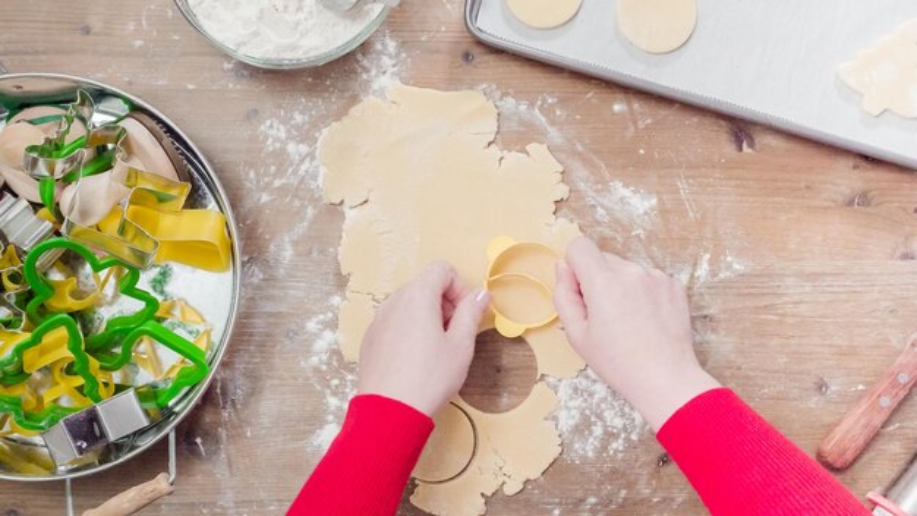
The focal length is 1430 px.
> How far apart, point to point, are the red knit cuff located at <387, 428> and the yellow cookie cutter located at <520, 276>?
0.17 meters
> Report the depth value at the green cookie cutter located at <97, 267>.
1.16 meters
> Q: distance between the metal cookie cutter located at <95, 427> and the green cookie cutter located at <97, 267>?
0.13 meters
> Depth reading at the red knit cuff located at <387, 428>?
1.14 meters
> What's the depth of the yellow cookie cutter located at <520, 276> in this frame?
1.20 meters
